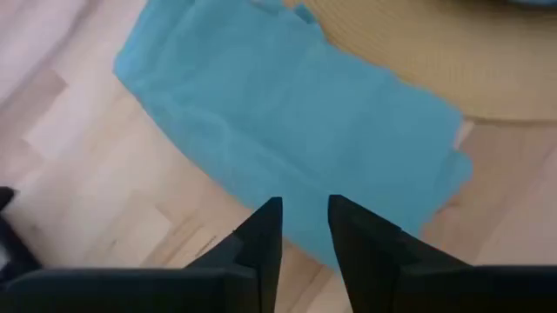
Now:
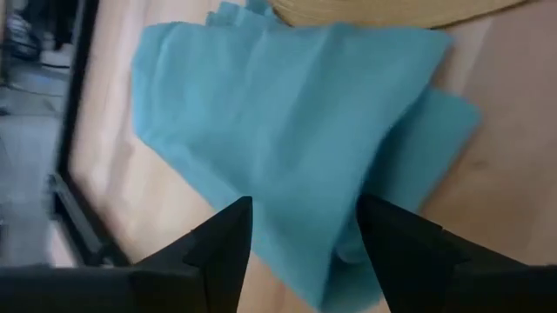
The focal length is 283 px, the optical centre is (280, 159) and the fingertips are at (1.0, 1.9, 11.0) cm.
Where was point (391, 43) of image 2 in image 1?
[429, 101]
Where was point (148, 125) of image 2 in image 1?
[142, 74]
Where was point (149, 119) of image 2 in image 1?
[146, 69]
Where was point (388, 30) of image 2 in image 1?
[427, 92]
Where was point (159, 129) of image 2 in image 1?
[160, 85]
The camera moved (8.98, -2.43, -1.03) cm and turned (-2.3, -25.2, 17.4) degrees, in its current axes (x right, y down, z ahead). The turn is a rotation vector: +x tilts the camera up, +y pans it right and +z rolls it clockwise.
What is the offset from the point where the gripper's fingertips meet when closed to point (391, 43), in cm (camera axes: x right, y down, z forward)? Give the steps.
In image 1: (429, 101)
Lens distortion: small
Without the rotation = (429, 101) rotated by (2.3, 25.2, -17.4) degrees = (612, -25)
Parallax in x = 612 - 391 = 221 px
Pixels from centre = 612 - 280 = 332 px
Depth = (focal length × move right - pixels from centre × move ahead) / parallax = (283 × 8.98 - 332 × (-1.03)) / 221 = (2541.34 - (-341.96)) / 221 = 2883.3 / 221 = 13.0 cm
Right of the camera = (x - centre x) × depth / focal length = (391 - 280) × 13.0 / 283 = 5.1 cm
Down from the camera = (y - centre y) × depth / focal length = (43 - 159) × 13.0 / 283 = -5.3 cm
Offset = (right, down, depth) - fingertips = (5.1, -5.3, 13.0) - (1.0, 1.9, 11.0) = (4.1, -7.2, 2.0) cm
Between the fingers? no
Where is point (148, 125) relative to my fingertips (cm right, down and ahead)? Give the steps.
In image 1: (142, 74)
Lens distortion: small
Without the rotation = (142, 74) rotated by (2.3, 25.2, -17.4) degrees = (256, 95)
Parallax in x = 256 - 148 = 108 px
Pixels from centre = 256 - 280 = -24 px
Depth = (focal length × move right - pixels from centre × move ahead) / parallax = (283 × 8.98 - (-24) × (-1.03)) / 108 = (2541.34 - 24.72) / 108 = 2516.62 / 108 = 23.3 cm
Right of the camera = (x - centre x) × depth / focal length = (148 - 280) × 23.3 / 283 = -10.9 cm
Down from the camera = (y - centre y) × depth / focal length = (125 - 159) × 23.3 / 283 = -2.8 cm
Offset = (right, down, depth) - fingertips = (-10.9, -2.8, 23.3) - (1.0, 1.9, 11.0) = (-11.9, -4.7, 12.3) cm
Between the fingers? no
